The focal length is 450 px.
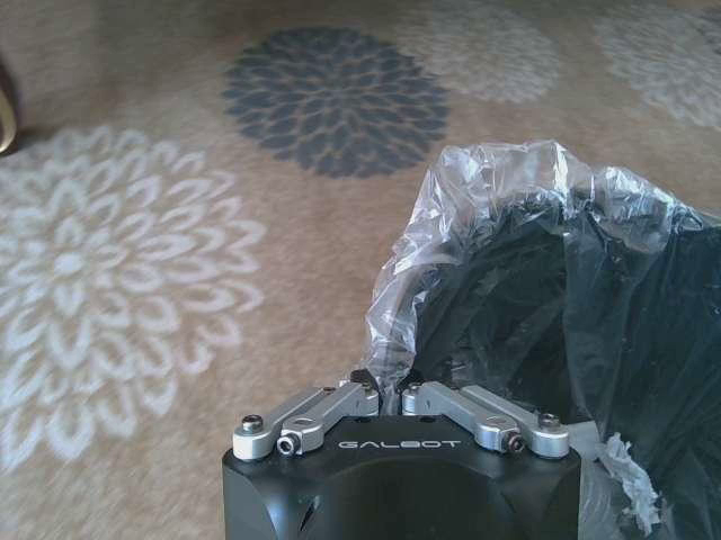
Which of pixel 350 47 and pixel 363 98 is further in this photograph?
pixel 350 47

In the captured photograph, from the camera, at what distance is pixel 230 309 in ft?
1.697

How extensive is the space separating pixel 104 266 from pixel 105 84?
1.056 feet

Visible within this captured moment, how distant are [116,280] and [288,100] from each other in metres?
0.384

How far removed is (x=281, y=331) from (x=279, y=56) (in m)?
0.505

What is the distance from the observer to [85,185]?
22.43 inches

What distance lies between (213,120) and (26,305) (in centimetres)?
35.0

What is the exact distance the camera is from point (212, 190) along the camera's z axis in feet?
1.957

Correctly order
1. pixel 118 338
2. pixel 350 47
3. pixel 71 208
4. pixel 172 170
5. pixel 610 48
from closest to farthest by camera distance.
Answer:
pixel 118 338 → pixel 71 208 → pixel 172 170 → pixel 350 47 → pixel 610 48

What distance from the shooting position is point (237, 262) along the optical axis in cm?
54.9

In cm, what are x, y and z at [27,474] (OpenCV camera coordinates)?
(-30.7, 18.2, 40.6)

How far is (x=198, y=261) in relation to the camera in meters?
0.541

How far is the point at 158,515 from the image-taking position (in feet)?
1.331

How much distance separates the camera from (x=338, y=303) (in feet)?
1.781

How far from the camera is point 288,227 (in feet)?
1.924

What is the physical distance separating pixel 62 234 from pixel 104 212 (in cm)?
5.3

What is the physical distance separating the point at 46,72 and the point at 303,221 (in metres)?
0.457

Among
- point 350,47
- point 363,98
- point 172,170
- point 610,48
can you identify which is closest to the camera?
point 172,170

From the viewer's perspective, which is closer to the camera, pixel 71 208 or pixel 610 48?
pixel 71 208

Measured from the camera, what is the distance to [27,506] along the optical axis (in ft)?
1.293

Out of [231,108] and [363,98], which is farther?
[363,98]

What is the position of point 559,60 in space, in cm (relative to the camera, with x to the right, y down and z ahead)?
(39.7, -43.5, 88.6)

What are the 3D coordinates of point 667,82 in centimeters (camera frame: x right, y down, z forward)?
(62.8, -39.9, 90.5)
